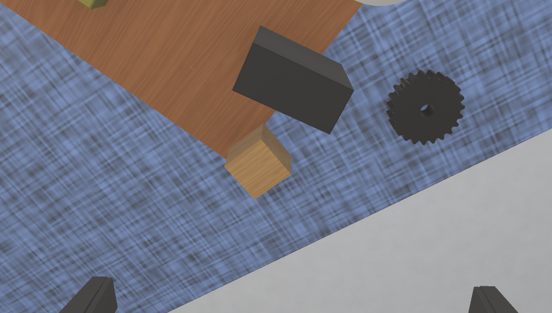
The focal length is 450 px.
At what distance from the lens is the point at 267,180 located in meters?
0.33

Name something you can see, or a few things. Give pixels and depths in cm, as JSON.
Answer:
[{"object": "gear", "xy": [420, 96], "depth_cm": 32.4}, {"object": "box", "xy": [294, 80], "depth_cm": 26.3}, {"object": "cube", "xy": [258, 161], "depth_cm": 32.6}]

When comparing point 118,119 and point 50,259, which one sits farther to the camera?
point 50,259

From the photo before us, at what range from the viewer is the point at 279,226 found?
391 mm

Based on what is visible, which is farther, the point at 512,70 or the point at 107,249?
the point at 107,249

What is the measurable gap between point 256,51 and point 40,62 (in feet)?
0.61

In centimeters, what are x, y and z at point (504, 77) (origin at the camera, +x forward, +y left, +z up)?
(33.2, -17.0, 5.9)

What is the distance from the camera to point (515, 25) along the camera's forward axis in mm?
317

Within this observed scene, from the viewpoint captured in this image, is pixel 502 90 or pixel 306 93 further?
pixel 502 90

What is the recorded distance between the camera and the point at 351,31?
32.2 centimetres

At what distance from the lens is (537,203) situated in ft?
4.71

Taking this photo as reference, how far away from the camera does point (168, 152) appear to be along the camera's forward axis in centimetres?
36.5

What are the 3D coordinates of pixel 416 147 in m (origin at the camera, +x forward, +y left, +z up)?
(0.357, -0.112, 0.008)

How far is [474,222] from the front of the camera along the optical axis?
146.9cm

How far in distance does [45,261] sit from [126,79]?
0.20m

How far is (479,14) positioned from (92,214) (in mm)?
348

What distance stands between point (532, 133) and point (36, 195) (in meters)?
0.41

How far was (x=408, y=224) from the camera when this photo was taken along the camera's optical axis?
148.0 cm
